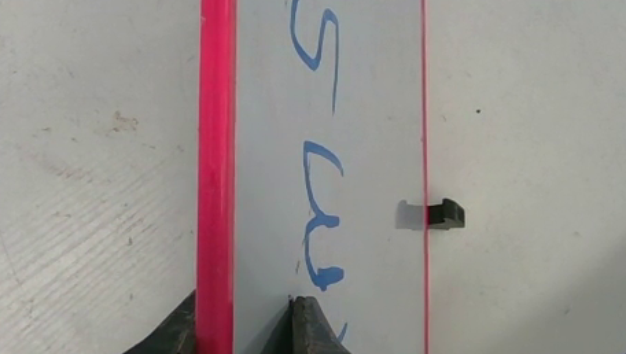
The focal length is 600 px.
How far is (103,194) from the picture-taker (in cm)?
35.9

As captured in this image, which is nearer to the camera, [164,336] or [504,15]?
[164,336]

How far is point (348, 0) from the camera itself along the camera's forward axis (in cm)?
21.8

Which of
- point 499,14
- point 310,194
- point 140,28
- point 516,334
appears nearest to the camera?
point 310,194

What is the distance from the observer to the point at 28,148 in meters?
0.351

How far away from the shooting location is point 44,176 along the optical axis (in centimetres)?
35.1

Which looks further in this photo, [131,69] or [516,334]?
[516,334]

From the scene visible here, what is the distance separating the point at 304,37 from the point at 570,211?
351 mm

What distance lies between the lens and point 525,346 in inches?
16.64

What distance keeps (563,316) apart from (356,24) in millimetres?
310

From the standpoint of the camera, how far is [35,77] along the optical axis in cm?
36.0

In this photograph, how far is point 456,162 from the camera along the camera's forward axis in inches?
17.05

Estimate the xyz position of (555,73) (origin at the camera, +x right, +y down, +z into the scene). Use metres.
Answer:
(0.181, -0.077, 0.469)

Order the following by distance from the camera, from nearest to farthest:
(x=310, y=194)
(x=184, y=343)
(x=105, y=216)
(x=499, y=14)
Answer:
(x=184, y=343), (x=310, y=194), (x=105, y=216), (x=499, y=14)

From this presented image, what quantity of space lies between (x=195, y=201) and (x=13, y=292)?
0.122 m

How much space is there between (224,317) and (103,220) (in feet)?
0.889

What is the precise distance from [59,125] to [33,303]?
10.9 cm

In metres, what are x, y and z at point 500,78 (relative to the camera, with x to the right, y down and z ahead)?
(0.137, -0.071, 0.455)

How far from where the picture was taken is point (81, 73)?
1.208 ft

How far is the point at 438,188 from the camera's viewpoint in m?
0.426

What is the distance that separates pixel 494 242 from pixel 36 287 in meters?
0.309

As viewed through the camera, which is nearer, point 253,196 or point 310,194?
point 253,196

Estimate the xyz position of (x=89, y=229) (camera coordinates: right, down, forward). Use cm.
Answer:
(-13.7, 3.2, 35.3)
